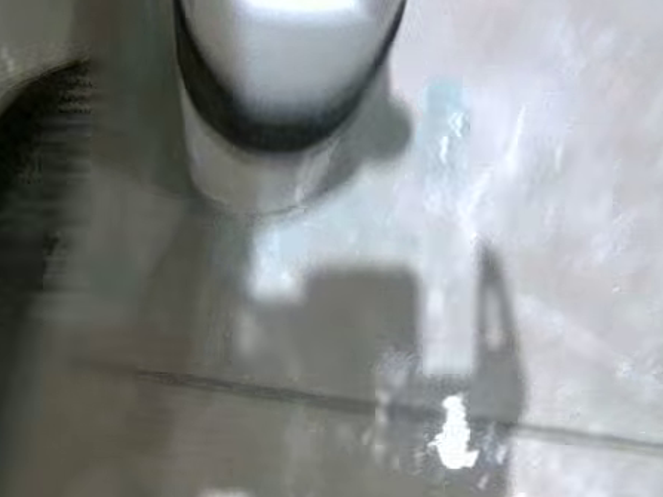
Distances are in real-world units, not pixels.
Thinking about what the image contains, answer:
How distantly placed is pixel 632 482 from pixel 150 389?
0.678ft

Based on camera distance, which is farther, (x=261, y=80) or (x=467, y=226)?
(x=467, y=226)

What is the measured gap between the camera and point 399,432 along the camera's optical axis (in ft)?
1.346

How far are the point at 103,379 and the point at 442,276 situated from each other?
15.0cm

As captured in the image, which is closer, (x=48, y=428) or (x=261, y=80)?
(x=261, y=80)

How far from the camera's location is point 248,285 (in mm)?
412

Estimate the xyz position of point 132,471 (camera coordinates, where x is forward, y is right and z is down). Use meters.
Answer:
(0.396, -0.081, 0.089)

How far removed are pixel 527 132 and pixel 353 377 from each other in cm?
13.5

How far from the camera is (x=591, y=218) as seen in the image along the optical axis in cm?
43.1

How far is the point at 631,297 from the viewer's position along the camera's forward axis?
427mm

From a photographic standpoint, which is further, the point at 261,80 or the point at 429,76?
the point at 429,76

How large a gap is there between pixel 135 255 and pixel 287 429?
9.7 centimetres

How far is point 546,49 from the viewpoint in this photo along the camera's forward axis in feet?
1.439

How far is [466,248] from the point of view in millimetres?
425

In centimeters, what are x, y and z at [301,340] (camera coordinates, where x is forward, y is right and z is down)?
(41.2, -1.3, 3.8)

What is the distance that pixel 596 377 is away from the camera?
1.381ft

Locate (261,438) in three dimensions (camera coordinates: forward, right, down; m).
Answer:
(0.404, -0.029, 0.077)

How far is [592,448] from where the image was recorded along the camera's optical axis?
41.6 cm

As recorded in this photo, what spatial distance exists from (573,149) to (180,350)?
19.7 centimetres

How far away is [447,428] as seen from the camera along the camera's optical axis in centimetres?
41.3

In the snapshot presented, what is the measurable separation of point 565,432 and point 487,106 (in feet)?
0.483
